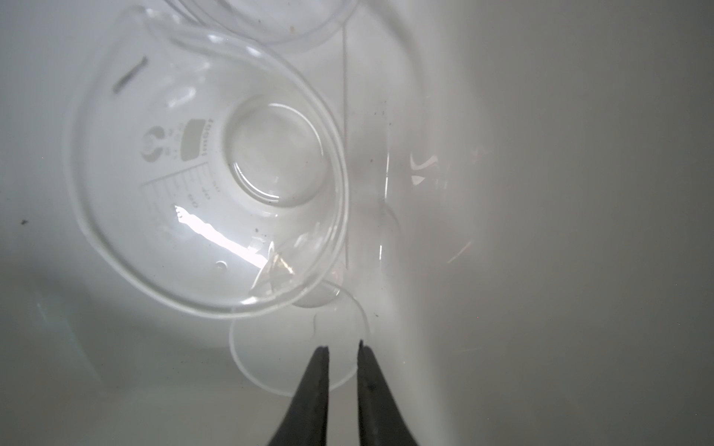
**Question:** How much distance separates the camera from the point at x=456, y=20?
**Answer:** Roughly 110 mm.

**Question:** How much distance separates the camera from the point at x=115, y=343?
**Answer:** Roughly 146 mm.

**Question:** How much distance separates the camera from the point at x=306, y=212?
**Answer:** Roughly 131 mm.

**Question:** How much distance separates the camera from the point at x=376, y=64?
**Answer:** Roughly 112 mm.

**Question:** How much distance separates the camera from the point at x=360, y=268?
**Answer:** Roughly 145 mm.

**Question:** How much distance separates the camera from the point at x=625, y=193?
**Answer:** Roughly 147 mm.

